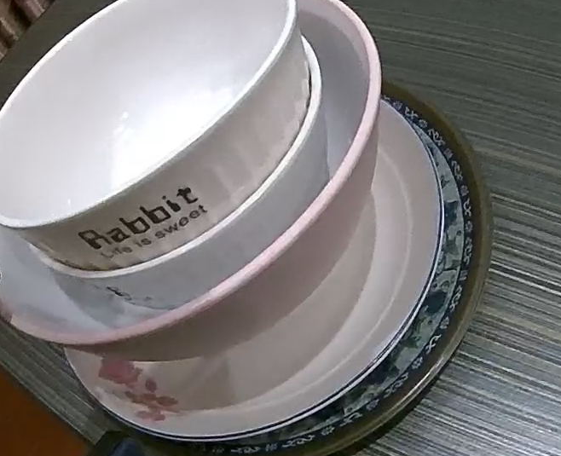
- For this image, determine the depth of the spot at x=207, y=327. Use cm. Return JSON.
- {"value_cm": 13.0}
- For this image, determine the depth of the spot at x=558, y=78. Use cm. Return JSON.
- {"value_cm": 23.9}
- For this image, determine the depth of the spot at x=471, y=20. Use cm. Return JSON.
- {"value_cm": 27.9}
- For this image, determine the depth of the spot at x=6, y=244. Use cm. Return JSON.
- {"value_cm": 15.6}
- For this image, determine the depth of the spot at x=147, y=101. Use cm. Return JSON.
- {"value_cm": 18.7}
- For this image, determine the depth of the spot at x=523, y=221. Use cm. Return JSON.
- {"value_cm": 20.6}
